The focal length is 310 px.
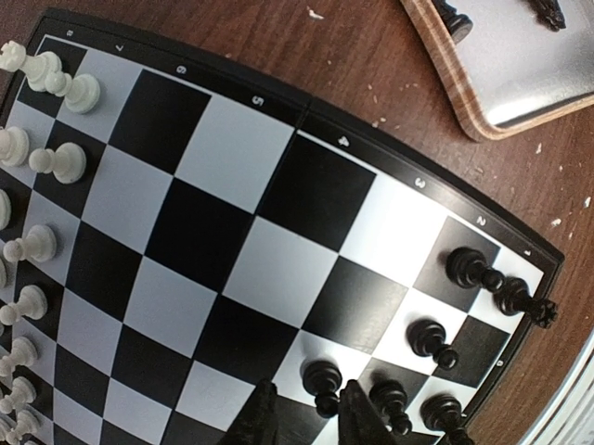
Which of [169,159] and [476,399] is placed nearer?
[169,159]

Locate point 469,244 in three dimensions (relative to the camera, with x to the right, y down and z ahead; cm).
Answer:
(6.5, 0.5, 11.2)

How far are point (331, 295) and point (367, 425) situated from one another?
0.052m

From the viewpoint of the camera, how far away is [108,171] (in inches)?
3.94

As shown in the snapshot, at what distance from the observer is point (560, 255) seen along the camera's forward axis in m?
0.118

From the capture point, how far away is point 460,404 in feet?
0.388

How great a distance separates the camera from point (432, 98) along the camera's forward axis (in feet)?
0.392

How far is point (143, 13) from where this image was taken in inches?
4.17

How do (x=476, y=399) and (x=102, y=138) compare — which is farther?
(x=476, y=399)

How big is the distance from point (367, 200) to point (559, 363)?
0.180 metres

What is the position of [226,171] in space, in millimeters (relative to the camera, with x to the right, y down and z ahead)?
(-27, -21, 103)

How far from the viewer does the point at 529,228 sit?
0.115 meters

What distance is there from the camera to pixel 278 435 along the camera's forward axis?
0.119 metres

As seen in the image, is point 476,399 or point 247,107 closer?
point 247,107

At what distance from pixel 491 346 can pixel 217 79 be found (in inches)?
6.27

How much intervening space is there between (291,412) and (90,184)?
0.123m

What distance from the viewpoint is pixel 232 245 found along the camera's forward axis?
0.351ft

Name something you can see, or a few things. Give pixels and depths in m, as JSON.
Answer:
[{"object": "upright black pawn", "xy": [325, 385], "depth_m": 0.108}]
